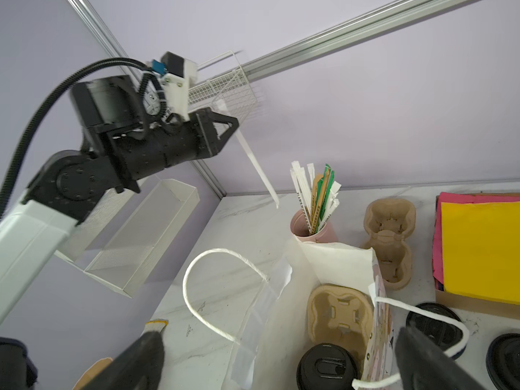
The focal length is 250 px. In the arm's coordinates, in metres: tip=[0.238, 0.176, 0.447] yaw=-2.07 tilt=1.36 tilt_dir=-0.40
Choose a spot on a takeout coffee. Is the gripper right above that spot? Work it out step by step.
Takeout coffee: pixel (327, 372)
Going straight down, the gripper lands: below the picture
Gap right in the picture ≈ -0.059 m
Gap up in the picture ≈ 0.077 m
Picture right, in the arm's axes = (cos(yaw), sin(yaw)) = (cos(-2.07), sin(-2.07)) = (-0.479, -0.878)
Picture up, in the arm's axes = (-sin(yaw), cos(yaw)) = (0.878, -0.479)
Move = gap right · picture right + gap up · picture up = -0.059 · (-0.479, -0.878) + 0.077 · (0.878, -0.479) = (0.096, 0.015) m
Target = tip + move = (0.238, 0.176) + (0.096, 0.015) = (0.334, 0.191) m
Length of the move = √(0.096² + 0.015²) = 0.097 m
Lined up (within 0.02 m)? 0.097 ≥ 0.02, so no
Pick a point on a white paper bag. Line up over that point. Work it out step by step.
White paper bag: pixel (260, 330)
Going straight down, the gripper lands: below the picture
Gap right in the picture ≈ -0.116 m
Gap up in the picture ≈ 0.106 m
Picture right, in the arm's axes = (cos(yaw), sin(yaw)) = (cos(-2.07), sin(-2.07)) = (-0.479, -0.878)
Picture up, in the arm's axes = (-sin(yaw), cos(yaw)) = (0.878, -0.479)
Move = gap right · picture right + gap up · picture up = -0.116 · (-0.479, -0.878) + 0.106 · (0.878, -0.479) = (0.149, 0.051) m
Target = tip + move = (0.238, 0.176) + (0.149, 0.051) = (0.387, 0.227) m
Length of the move = √(0.149² + 0.051²) = 0.157 m
Lined up to begin with (within 0.02 m)? 0.157 ≥ 0.02, so no
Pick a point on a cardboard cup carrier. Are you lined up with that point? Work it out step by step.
Cardboard cup carrier: pixel (340, 314)
Going straight down, the gripper lands: below the picture
Gap right in the picture ≈ -0.036 m
Gap up in the picture ≈ 0.168 m
Picture right, in the arm's axes = (cos(yaw), sin(yaw)) = (cos(-2.07), sin(-2.07)) = (-0.479, -0.878)
Picture up, in the arm's axes = (-sin(yaw), cos(yaw)) = (0.878, -0.479)
Move = gap right · picture right + gap up · picture up = -0.036 · (-0.479, -0.878) + 0.168 · (0.878, -0.479) = (0.165, -0.049) m
Target = tip + move = (0.238, 0.176) + (0.165, -0.049) = (0.403, 0.127) m
Length of the move = √(0.165² + (-0.049)²) = 0.172 m
Lined up (within 0.02 m)? 0.172 ≥ 0.02, so no
